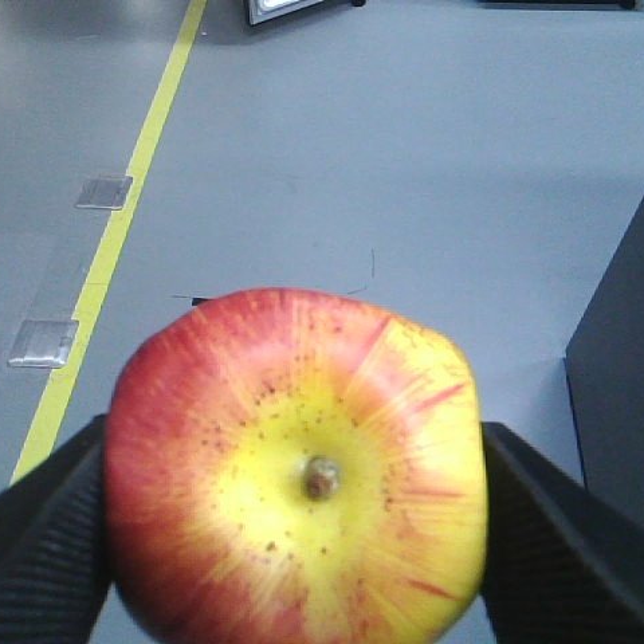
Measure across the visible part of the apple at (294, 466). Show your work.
Physical size ≈ 5.6 cm
Opposite edges: (105, 466), (483, 466)
Size in the image = 483 - 105 = 378 px
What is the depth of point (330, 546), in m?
0.111
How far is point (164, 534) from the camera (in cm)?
7.8
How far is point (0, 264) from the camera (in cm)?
150.1
